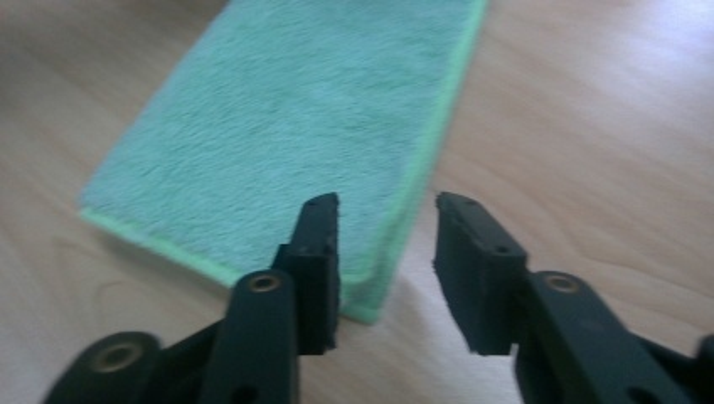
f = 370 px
What's the camera depth reading for the towel at (x=295, y=108)? Measure in centimeters. -> 17.9
Ranking the point at (x=347, y=64) and the point at (x=393, y=384) by distance from the camera, which comes out farther? -> point at (x=347, y=64)
What's the front-to-back distance from the point at (x=586, y=212) to the point at (x=234, y=49), relative to the camera? Measure in centimeters. -> 4.3
How far off is the point at (x=344, y=51) from whoever took this picture? Measure in centimeters. -> 19.5
How far from the camera would you say the point at (x=239, y=302) is? Measure in centimeters. -> 6.3
Please tell me the depth of the point at (x=489, y=194) as seen from the camera. Measure in centimeters. -> 15.8
